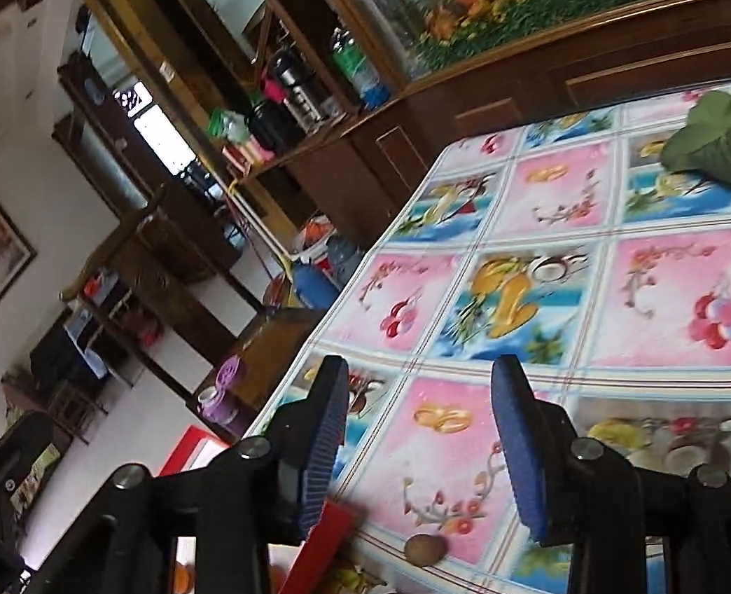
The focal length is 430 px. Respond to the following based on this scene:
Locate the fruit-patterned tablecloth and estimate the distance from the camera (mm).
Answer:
(668, 302), 250 mm

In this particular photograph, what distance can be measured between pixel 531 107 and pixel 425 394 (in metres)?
1.143

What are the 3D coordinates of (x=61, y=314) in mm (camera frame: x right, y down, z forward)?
(-3540, 288, 4087)

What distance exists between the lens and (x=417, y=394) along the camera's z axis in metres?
0.351

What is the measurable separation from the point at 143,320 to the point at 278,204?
253.2 centimetres

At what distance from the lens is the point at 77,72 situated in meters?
2.801

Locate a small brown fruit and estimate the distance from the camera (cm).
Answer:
(424,549), 23.0 cm

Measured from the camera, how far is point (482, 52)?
44.36 inches

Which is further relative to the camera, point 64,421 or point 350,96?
point 64,421

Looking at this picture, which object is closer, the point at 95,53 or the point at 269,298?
the point at 269,298

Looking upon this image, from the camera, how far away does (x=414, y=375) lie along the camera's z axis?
0.368 m

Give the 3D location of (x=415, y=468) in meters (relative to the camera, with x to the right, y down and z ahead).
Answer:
(0.034, 0.127, 0.300)

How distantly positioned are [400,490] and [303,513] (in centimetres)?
24.3

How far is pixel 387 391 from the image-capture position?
374mm

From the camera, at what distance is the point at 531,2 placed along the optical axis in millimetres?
961

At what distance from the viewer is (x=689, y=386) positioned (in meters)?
0.203

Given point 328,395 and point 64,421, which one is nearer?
point 328,395

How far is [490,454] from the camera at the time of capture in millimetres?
269

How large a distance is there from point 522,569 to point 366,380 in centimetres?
23.3
